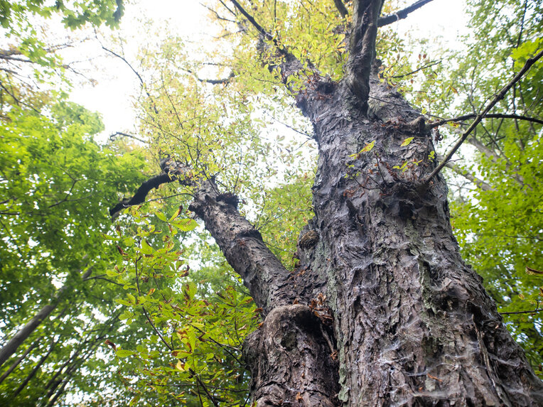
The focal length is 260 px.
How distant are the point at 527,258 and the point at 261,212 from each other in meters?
4.45

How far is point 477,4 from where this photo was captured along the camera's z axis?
6.99 metres

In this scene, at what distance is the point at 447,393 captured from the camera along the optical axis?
3.50 ft

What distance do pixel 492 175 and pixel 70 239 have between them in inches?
291

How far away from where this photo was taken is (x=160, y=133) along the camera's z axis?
203 inches

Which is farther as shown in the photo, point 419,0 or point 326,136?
point 419,0

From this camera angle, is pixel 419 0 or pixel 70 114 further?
pixel 70 114

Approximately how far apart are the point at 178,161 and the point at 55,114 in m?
4.87

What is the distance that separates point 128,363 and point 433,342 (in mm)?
5586

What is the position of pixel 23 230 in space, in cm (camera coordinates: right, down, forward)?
(-364, 39, 387)

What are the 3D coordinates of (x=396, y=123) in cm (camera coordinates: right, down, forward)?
(120, -77, 253)

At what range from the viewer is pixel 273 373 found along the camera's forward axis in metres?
1.64

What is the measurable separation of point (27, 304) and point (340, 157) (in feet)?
19.0

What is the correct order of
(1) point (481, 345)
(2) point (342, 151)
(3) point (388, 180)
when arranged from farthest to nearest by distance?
(2) point (342, 151) > (3) point (388, 180) > (1) point (481, 345)

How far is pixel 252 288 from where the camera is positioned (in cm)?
261

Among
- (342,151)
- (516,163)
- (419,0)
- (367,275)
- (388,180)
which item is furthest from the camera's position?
(516,163)

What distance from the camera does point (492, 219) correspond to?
4448mm

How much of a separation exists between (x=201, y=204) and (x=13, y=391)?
7.00 metres

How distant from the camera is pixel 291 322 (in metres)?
1.85

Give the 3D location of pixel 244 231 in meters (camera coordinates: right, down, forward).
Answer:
(-0.31, 0.33, 3.07)

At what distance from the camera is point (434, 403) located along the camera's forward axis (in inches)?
41.8

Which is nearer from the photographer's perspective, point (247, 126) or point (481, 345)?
point (481, 345)

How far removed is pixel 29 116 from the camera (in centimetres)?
476
